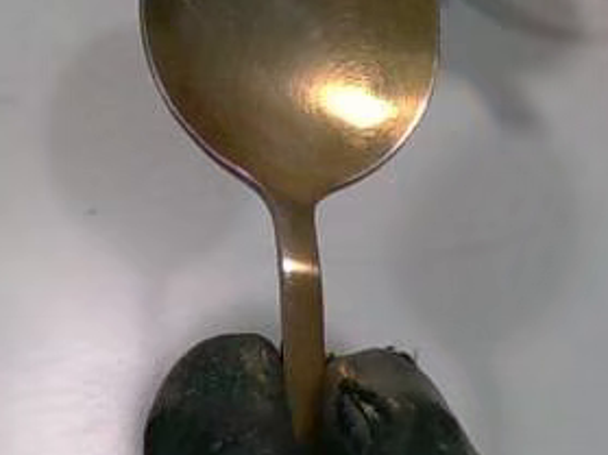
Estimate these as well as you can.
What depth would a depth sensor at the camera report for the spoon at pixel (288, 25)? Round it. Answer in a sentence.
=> From the lens, the spoon at pixel (288, 25) is about 5 inches away.
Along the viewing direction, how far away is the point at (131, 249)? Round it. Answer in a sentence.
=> The scene depth at the point at (131, 249) is 7 inches.
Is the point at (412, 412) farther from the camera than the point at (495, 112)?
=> No.
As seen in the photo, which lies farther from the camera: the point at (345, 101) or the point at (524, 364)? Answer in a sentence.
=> For the point at (345, 101) versus the point at (524, 364), the deeper object is the point at (524, 364).
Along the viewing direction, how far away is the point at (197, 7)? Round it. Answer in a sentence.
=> The camera sees the point at (197, 7) at a depth of 5 inches.
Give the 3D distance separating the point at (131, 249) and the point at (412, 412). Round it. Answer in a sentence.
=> The 3D distance between the point at (131, 249) and the point at (412, 412) comes to 5 inches.
